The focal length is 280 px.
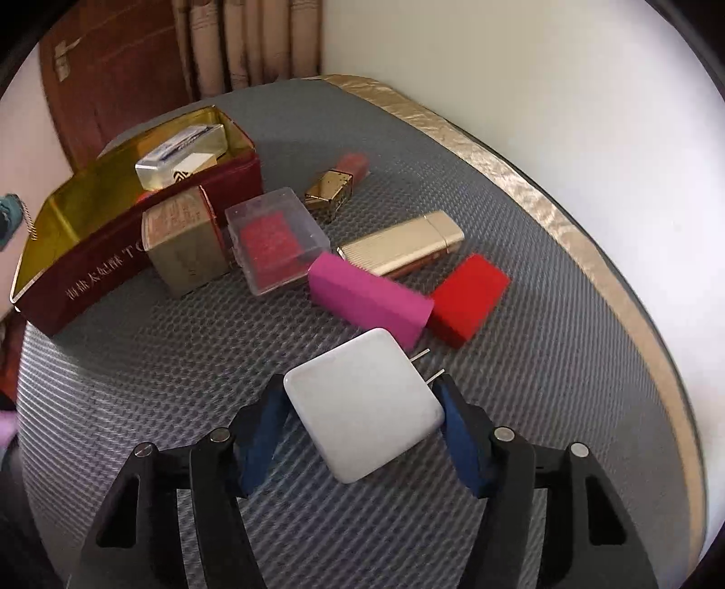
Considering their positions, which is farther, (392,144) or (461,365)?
(392,144)

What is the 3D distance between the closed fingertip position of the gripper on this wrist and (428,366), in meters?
0.03

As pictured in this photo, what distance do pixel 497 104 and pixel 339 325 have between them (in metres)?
0.36

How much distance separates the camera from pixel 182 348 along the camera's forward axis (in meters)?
0.13

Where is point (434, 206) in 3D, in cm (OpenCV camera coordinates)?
(5.8, -8.0, 20.9)

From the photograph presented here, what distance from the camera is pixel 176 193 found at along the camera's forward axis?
134 mm

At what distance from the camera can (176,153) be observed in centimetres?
18.0

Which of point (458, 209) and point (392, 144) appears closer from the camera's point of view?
point (458, 209)

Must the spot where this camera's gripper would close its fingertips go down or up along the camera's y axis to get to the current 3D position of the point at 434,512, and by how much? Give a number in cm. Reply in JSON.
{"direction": "down", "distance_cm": 5.3}

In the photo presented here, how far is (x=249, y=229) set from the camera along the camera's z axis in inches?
5.93

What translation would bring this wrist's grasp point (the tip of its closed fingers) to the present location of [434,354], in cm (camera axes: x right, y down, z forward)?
(3.6, -1.2, 1.0)

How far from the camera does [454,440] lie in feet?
0.27

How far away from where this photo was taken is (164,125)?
199 mm

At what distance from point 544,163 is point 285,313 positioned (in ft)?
1.10

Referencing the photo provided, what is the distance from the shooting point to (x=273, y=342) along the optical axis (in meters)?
0.14

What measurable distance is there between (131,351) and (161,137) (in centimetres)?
24.3

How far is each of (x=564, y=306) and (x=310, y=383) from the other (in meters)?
0.18

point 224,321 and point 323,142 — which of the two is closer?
point 224,321

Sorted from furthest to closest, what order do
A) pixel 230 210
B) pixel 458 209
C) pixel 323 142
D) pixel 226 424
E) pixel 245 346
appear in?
pixel 323 142, pixel 458 209, pixel 230 210, pixel 245 346, pixel 226 424

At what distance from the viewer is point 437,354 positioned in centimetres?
13.9

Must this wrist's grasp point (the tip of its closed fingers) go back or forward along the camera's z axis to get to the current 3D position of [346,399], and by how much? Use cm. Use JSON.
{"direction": "back", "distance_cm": 3.9}

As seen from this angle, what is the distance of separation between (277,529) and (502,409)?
0.393 ft

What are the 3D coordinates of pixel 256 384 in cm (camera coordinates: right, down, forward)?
(-5.0, 3.7, 12.4)

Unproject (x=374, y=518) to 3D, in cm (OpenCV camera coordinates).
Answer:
(0.5, 8.9, 9.3)

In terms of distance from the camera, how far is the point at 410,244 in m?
0.15

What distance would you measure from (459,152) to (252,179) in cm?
23.4

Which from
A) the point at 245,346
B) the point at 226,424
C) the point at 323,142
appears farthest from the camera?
the point at 323,142
